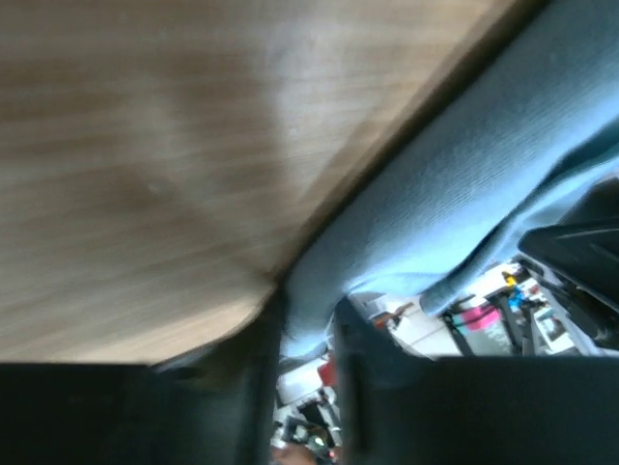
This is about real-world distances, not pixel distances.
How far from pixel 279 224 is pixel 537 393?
6.4 centimetres

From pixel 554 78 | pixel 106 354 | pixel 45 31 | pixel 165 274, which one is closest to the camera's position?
pixel 45 31

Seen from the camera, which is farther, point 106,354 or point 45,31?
point 106,354

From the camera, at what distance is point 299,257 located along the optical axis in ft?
0.403

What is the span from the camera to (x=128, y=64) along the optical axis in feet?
0.114

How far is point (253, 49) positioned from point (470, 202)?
68mm

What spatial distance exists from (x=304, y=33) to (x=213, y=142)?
17 millimetres

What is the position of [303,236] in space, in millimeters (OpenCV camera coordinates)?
(-2, 1, 105)

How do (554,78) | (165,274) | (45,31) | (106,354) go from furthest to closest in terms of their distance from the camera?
(106,354) → (165,274) → (554,78) → (45,31)

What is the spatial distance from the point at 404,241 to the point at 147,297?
6.2cm

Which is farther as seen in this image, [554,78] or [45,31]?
[554,78]

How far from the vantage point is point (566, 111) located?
2.73 inches

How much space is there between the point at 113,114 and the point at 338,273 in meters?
0.080

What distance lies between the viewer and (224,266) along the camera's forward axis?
9.7 cm

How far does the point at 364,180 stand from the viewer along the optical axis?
0.289ft

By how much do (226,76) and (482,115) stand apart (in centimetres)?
4.9

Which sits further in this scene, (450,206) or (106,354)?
(106,354)

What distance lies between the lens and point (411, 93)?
0.062 metres

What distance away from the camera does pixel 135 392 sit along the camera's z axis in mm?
32

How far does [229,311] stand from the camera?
152 millimetres

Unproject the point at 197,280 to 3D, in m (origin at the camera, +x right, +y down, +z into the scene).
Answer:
(-0.027, 0.012, 0.099)

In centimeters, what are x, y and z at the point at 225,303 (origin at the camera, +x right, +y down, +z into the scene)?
(-2.8, 2.4, 13.6)

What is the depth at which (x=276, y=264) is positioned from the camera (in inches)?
4.72
